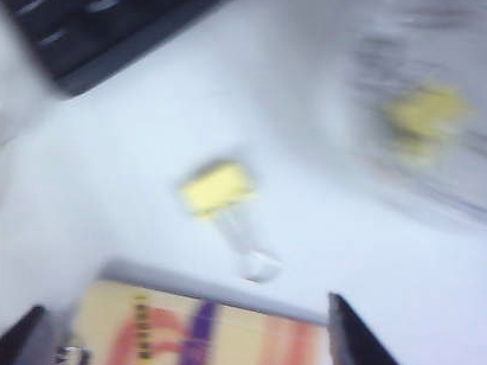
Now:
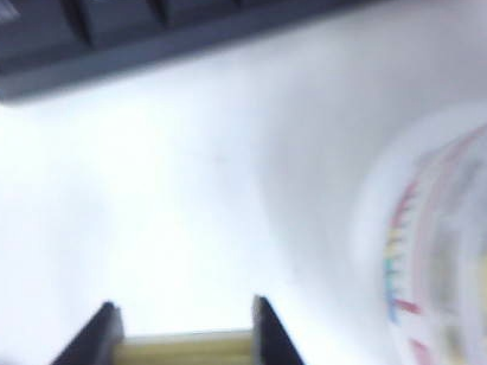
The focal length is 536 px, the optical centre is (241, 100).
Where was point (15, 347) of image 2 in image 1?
[125, 252]
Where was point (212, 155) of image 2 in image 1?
[219, 93]
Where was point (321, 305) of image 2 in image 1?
[320, 170]
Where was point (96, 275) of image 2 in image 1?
[164, 192]
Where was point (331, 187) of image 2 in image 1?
[306, 91]
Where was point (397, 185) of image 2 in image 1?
[352, 75]
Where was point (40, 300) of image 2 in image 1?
[132, 218]
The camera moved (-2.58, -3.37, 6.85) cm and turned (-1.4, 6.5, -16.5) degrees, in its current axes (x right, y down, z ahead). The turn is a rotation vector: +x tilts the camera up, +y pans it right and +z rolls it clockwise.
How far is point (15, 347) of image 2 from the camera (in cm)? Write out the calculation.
Match in image 1: (125, 252)
Lens distortion: small
Without the rotation = (125, 252) rotated by (1.4, -6.5, 16.5) degrees = (23, 194)
Disparity in y = 194 - 347 = -153 px
Pixels from centre = 194 - 100 = 94 px
Depth = (focal length * move down - pixels from centre * move ahead) / disparity = (536 * (-3.37) - 94 * 6.85) / (-153) = (-1806.32 - 643.9) / (-153) = -2450.22 / (-153) = 16.0 cm
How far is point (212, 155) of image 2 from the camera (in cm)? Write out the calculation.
Match in image 1: (219, 93)
Lens distortion: small
Without the rotation = (219, 93) rotated by (1.4, -6.5, 16.5) degrees = (163, 65)
Disparity in y = 65 - 155 = -90 px
Pixels from centre = 65 - 100 = -35 px
Depth = (focal length * move down - pixels from centre * move ahead) / disparity = (536 * (-3.37) - (-35) * 6.85) / (-90) = (-1806.32 - (-239.75)) / (-90) = -1566.57 / (-90) = 17.4 cm
